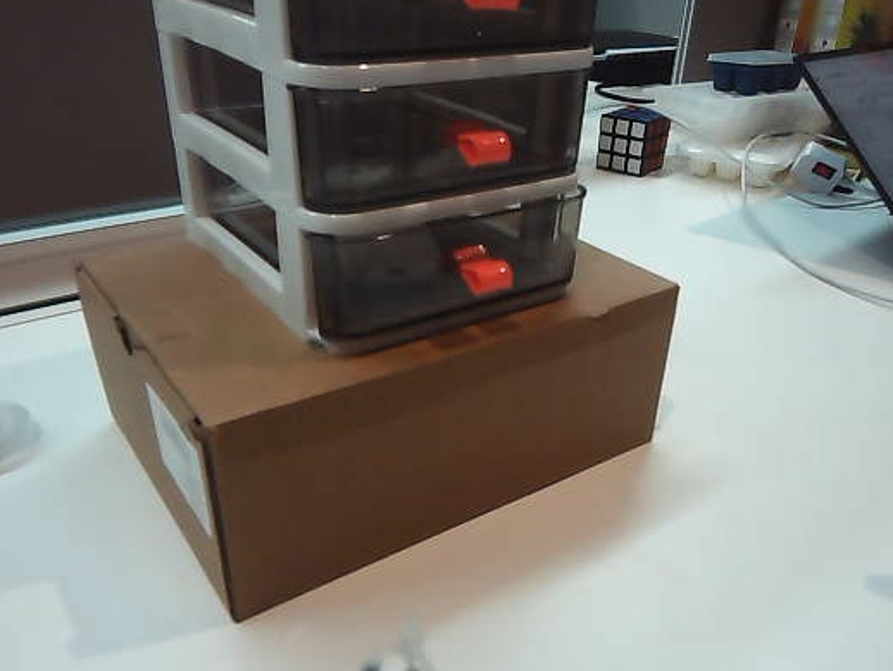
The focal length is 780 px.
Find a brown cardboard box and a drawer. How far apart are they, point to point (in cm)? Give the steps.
Brown cardboard box: at (302, 464), depth ~ 29.0 cm
Drawer: at (390, 280), depth ~ 29.8 cm
Offset across the image ~ 7.6 cm
Depth offset = 29.8 - 29.0 = 0.8 cm
Straight-line distance = sqrt(offset across the image**2 + depth offset**2) = sqrt(7.6**2 + 0.8**2) = 7.6 cm
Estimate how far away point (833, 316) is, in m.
0.567
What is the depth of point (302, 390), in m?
0.283
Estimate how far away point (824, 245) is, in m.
0.693
